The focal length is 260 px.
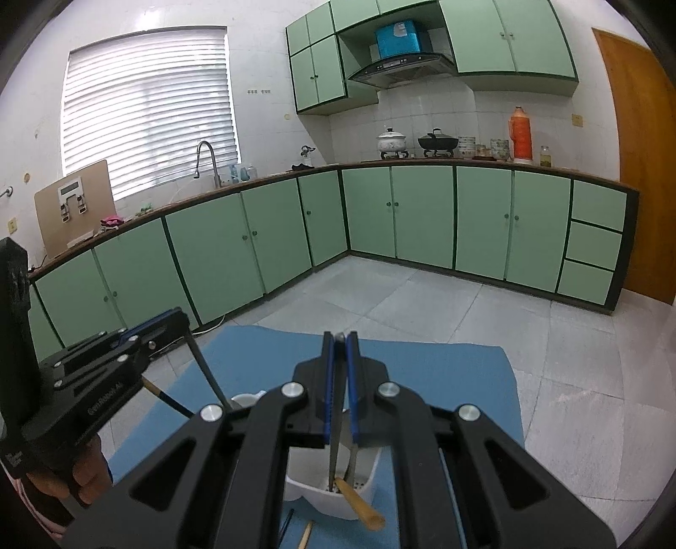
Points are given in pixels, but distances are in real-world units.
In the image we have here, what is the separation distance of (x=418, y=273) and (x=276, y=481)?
1.841m

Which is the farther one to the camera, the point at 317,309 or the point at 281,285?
the point at 281,285

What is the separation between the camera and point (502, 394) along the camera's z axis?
0.301 metres

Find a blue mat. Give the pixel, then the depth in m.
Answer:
(444, 372), 0.369 m

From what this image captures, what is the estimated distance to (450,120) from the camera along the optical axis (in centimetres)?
165.1

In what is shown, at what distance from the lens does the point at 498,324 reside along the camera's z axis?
1.161 meters

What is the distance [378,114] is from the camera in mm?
2043

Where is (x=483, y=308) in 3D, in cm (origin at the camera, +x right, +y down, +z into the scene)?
(81.3, 17.9, 130.6)

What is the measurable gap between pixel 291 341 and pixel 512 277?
4.827ft

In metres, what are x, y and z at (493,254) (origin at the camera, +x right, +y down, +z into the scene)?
(0.953, -0.138, 1.408)

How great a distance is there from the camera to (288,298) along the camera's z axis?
1724mm

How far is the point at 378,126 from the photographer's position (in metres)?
2.104

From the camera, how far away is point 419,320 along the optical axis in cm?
132.8

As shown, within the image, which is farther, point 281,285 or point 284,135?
point 284,135

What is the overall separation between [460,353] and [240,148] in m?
2.130

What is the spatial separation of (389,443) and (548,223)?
5.146ft

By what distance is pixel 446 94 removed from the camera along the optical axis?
1553mm

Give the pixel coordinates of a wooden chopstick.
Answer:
[359,505]

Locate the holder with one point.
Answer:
[310, 473]

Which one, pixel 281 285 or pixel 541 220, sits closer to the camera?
pixel 541 220
